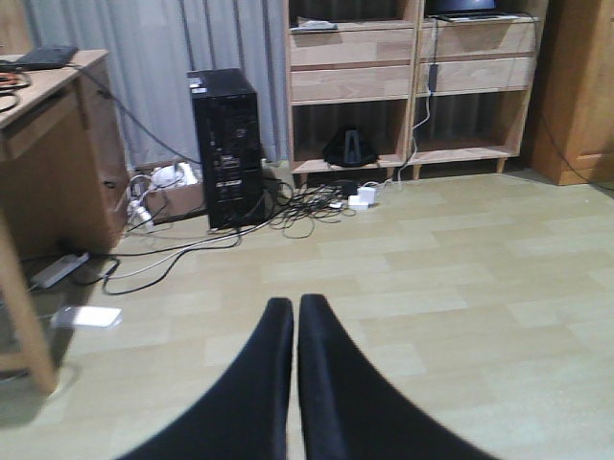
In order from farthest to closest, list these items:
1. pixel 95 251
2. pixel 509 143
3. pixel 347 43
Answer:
pixel 509 143
pixel 347 43
pixel 95 251

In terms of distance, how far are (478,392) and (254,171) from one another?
114.2 cm

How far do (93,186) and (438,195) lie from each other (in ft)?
4.858

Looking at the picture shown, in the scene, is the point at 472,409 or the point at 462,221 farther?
the point at 462,221

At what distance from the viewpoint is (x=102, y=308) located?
157.0 centimetres

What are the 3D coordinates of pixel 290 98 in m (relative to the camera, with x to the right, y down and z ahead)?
(-0.025, -0.509, 2.164)

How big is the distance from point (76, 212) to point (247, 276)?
2.322ft

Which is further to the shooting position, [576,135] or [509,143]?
[509,143]

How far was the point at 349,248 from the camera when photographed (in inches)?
71.76

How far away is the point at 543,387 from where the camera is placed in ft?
3.961

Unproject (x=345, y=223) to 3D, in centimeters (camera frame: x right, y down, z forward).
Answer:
(21.3, 6.1, 201.0)

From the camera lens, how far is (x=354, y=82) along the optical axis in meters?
2.157

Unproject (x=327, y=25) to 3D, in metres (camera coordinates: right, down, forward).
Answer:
(0.137, -0.792, 2.046)

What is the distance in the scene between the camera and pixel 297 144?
8.622ft

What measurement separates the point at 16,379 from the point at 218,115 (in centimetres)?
103.7

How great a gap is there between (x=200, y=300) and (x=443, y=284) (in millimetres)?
815

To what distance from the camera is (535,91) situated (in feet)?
7.946

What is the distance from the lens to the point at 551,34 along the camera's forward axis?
2263 mm

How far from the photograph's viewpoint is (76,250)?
6.117 ft

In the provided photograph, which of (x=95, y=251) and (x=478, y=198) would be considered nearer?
(x=95, y=251)

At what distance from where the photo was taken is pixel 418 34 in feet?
6.860

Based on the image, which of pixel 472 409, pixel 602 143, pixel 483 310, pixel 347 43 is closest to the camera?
pixel 472 409

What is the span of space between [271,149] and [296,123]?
21.7 centimetres
